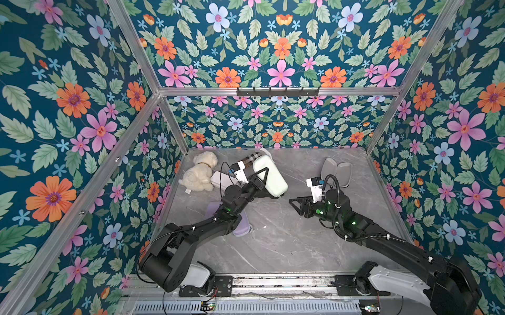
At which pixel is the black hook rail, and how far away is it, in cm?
(286, 93), 94.3 cm
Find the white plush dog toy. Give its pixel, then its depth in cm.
(196, 177), 98.1 cm
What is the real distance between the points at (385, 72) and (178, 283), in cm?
113.2
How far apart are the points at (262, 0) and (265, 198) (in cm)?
81.9
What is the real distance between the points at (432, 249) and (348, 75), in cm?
84.5
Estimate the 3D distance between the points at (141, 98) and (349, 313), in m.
1.21
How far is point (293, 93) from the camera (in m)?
0.94
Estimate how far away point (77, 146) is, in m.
0.58
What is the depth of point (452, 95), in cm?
70.9
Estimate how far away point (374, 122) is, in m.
1.12
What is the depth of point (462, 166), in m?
0.68
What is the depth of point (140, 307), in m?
0.71
